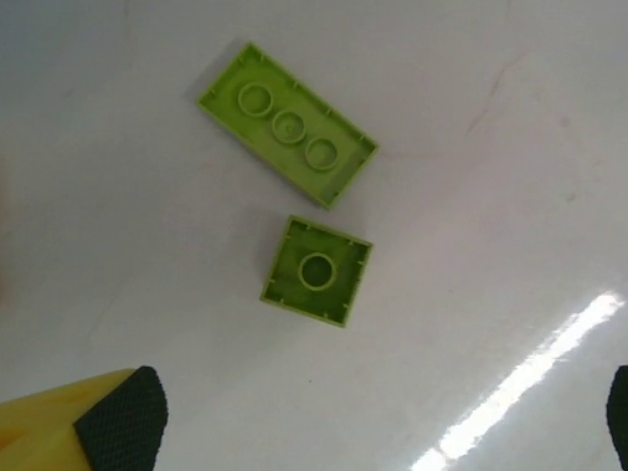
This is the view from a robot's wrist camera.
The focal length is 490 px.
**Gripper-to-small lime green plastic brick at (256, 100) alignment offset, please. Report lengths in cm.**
4.9 left and 2.9 up

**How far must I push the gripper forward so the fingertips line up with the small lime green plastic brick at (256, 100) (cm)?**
11.9

